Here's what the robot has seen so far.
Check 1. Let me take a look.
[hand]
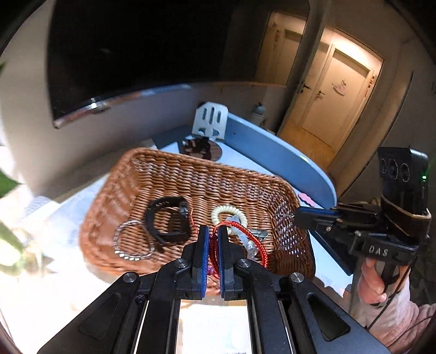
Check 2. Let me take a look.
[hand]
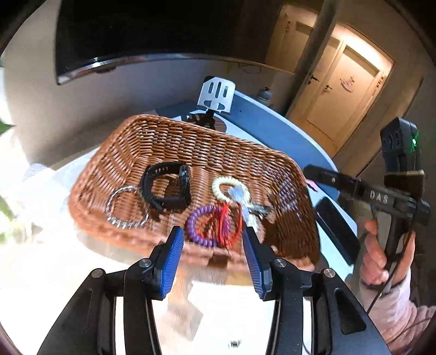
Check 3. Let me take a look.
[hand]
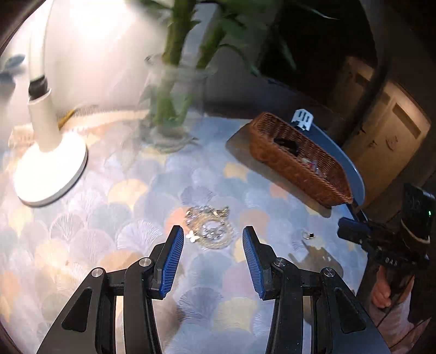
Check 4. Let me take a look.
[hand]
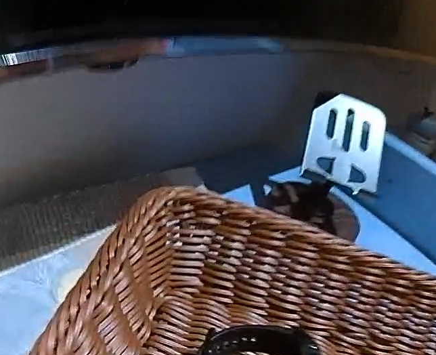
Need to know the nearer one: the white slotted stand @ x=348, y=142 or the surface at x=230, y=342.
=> The surface at x=230, y=342
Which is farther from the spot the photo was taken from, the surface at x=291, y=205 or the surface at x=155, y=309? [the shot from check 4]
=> The surface at x=291, y=205
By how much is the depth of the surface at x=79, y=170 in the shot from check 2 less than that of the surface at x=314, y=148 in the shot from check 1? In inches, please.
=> 89.7 inches
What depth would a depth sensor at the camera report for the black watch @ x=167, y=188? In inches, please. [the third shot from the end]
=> ~8.8 inches
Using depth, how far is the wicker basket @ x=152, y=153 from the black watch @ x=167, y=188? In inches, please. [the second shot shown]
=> ~3.1 inches
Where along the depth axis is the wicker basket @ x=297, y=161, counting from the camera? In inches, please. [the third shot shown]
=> ~11.5 inches
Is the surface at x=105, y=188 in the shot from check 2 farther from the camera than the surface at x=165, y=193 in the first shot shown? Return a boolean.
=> False
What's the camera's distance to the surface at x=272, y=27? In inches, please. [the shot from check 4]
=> ~9.2 inches
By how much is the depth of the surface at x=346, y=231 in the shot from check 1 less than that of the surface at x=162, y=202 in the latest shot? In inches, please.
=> 5.3 inches
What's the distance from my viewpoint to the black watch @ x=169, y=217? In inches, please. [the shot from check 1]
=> ~9.3 inches
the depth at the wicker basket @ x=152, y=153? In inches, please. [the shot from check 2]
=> ~10.3 inches
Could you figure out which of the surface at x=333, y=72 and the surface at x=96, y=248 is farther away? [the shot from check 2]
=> The surface at x=333, y=72
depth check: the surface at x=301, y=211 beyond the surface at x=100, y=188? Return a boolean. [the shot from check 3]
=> True
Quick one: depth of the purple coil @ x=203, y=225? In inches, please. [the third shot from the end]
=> ~8.0 inches
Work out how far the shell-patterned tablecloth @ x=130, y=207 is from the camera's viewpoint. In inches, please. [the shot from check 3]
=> ~8.0 inches
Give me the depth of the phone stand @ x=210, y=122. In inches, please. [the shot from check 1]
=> ~13.6 inches
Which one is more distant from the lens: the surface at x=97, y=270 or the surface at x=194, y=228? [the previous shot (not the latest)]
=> The surface at x=194, y=228
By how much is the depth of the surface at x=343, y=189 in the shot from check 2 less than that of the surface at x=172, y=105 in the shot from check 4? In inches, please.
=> 8.6 inches
